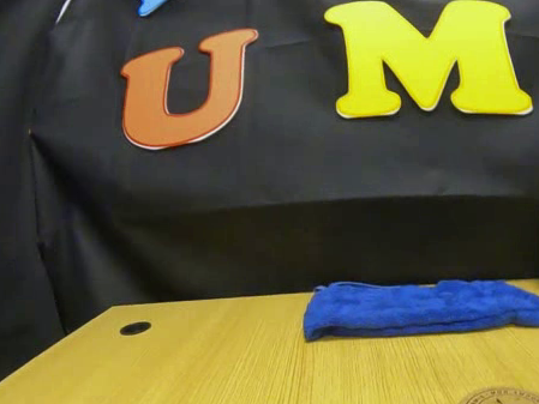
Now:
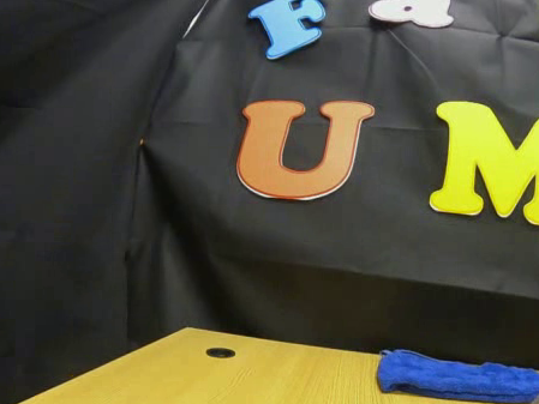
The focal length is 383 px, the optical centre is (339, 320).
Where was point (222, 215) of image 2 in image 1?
[118, 179]
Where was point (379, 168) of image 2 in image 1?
[273, 88]
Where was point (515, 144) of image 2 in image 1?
[425, 33]
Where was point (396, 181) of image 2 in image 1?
[295, 97]
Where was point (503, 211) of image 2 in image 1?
[427, 104]
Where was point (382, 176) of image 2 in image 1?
[277, 96]
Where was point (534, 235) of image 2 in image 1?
[471, 125]
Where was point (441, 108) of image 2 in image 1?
[330, 13]
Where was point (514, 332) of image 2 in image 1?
[472, 238]
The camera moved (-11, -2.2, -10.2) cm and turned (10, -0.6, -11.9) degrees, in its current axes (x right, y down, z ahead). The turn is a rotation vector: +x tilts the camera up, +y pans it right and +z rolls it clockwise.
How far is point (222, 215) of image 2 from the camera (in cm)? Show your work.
Same point in image 1: (118, 179)
Lens distortion: too large to triangulate
Estimated depth ≈ 79.2 cm
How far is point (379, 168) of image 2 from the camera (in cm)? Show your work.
Same point in image 1: (273, 88)
Lens distortion: too large to triangulate
Estimated depth ≈ 75.0 cm
